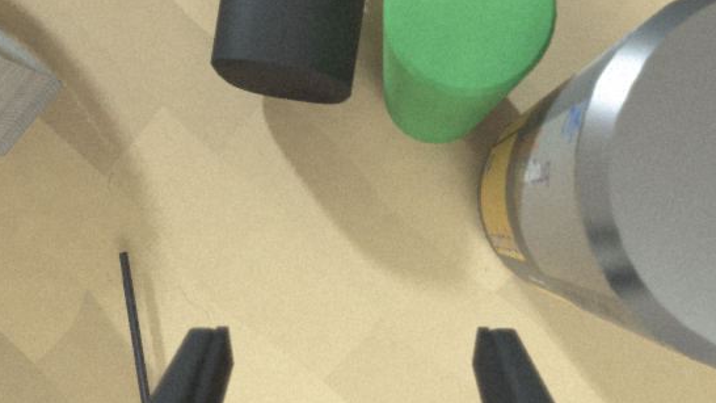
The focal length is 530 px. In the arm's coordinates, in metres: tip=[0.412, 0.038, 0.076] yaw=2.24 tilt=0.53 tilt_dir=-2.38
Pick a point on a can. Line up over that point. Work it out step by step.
Can: at (665, 181)
Where the gripper would land: (368, 280)
Error right in the picture ≈ 0.053 m
Error up in the picture ≈ 0.030 m
Picture right, in the arm's axes = (cos(yaw), sin(yaw)) = (cos(2.24), sin(2.24)) = (-0.620, 0.784)
Picture up, in the arm's axes = (-sin(yaw), cos(yaw)) = (-0.784, -0.620)
Move = error right · picture right + error up · picture up = 0.053 · (-0.620, 0.784) + 0.030 · (-0.784, -0.620) = (-0.056, 0.023) m
New position = tip + move = (0.412, 0.038) + (-0.056, 0.023) = (0.356, 0.061) m
Distance to move = √((-0.056)² + 0.023²) = 0.061 m
Already lined up (within 0.02 m)? 0.061 ≥ 0.02, so no
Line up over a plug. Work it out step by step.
Plug: at (290, 34)
Where the gripper would land: (368, 280)
Error right in the picture ≈ -0.023 m
Error up in the picture ≈ 0.078 m
Picture right, in the arm's axes = (cos(yaw), sin(yaw)) = (cos(2.24), sin(2.24)) = (-0.620, 0.784)
Picture up, in the arm's axes = (-sin(yaw), cos(yaw)) = (-0.784, -0.620)
Move = error right · picture right + error up · picture up = -0.023 · (-0.620, 0.784) + 0.078 · (-0.784, -0.620) = (-0.047, -0.066) m
New position = tip + move = (0.412, 0.038) + (-0.047, -0.066) = (0.365, -0.028) m
Distance to move = √((-0.047)² + (-0.066)²) = 0.081 m
Already lined up (within 0.02 m)? 0.081 ≥ 0.02, so no
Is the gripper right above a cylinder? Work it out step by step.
Cylinder: at (460, 47)
Where the gripper would land: (368, 280)
Error right in the picture ≈ 0.023 m
Error up in the picture ≈ 0.062 m
Picture right, in the arm's axes = (cos(yaw), sin(yaw)) = (cos(2.24), sin(2.24)) = (-0.620, 0.784)
Picture up, in the arm's axes = (-sin(yaw), cos(yaw)) = (-0.784, -0.620)
Move = error right · picture right + error up · picture up = 0.023 · (-0.620, 0.784) + 0.062 · (-0.784, -0.620) = (-0.063, -0.020) m
New position = tip + move = (0.412, 0.038) + (-0.063, -0.020) = (0.349, 0.018) m
Distance to move = √((-0.063)² + (-0.020)²) = 0.066 m
Lined up (within 0.02 m)? 0.066 ≥ 0.02, so no
